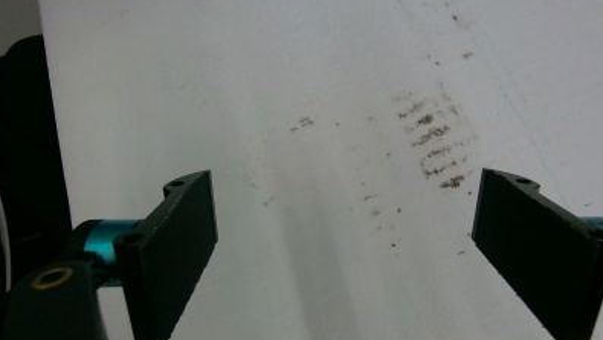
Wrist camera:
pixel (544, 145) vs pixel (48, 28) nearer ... pixel (544, 145)
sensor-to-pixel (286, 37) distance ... 9.5 inches
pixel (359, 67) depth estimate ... 9.2 inches
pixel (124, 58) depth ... 9.6 inches
